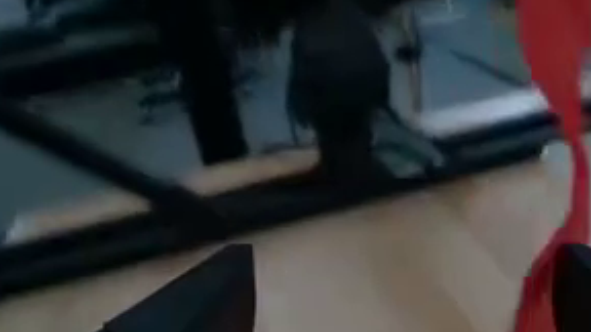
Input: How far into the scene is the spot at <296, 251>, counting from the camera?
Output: approx. 57.3 centimeters
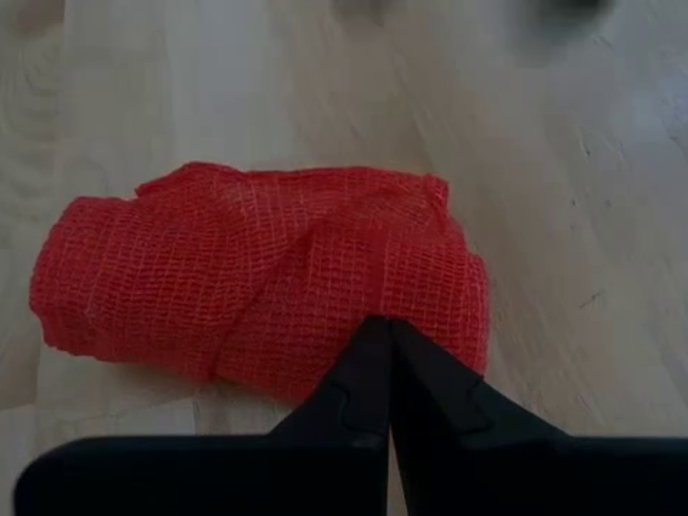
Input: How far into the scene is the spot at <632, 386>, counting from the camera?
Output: approx. 12.5 centimeters
